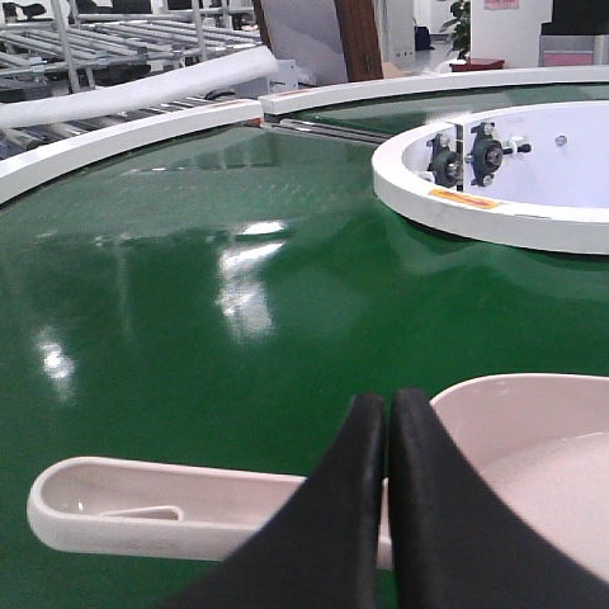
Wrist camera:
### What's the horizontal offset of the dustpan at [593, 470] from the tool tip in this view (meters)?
Right by 0.108 m.

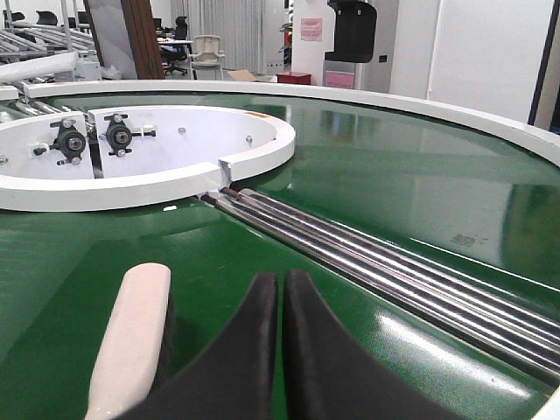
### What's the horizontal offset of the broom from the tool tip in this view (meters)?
Left by 0.092 m.

